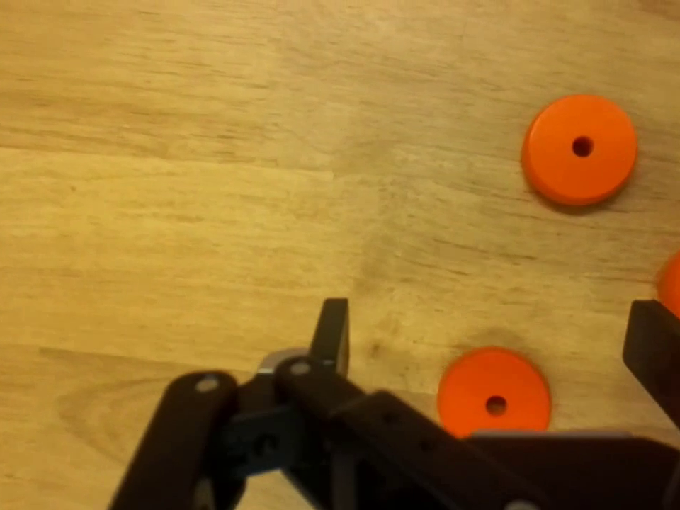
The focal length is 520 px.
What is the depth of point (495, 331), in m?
0.182
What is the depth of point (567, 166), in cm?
17.1
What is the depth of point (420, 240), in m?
0.186
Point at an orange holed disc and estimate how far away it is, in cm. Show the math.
Position in the image: (492, 390)
Edges: (438, 394), (547, 386)
Span in the image = √((547 − 438)² + (394 − 386)²) = 109 px
Real span ≈ 3.5 cm
Depth = focal length × real span ÷ span in the image = 520 × 3.5 ÷ 109 = 16.7 cm
